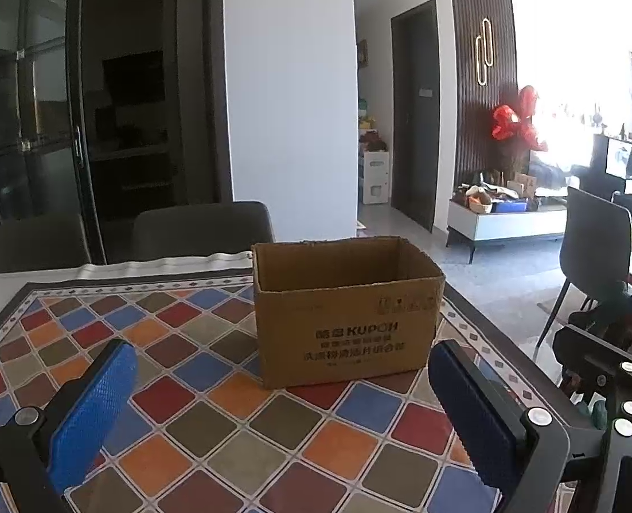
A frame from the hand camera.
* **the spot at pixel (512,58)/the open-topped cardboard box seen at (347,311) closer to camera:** The open-topped cardboard box seen at (347,311)
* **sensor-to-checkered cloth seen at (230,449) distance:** 34.6 centimetres
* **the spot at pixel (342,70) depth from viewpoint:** 143.3 centimetres
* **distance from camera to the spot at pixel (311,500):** 29.1 centimetres
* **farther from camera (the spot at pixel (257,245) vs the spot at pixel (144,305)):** The spot at pixel (144,305)
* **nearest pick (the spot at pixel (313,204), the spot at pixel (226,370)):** The spot at pixel (226,370)
